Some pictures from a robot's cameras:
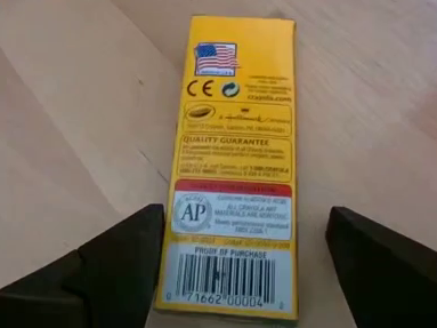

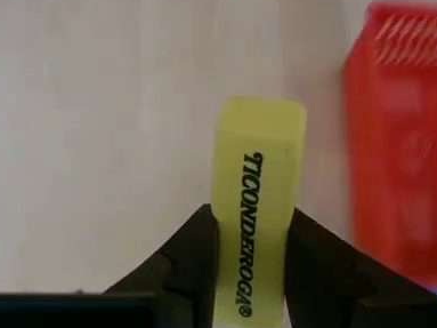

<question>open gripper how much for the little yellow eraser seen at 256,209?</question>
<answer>1.9 cm</answer>
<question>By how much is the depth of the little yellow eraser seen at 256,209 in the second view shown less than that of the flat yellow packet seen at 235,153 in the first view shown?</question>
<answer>2.6 cm</answer>
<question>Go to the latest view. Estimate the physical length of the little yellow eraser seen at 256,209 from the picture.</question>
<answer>5.9 cm</answer>
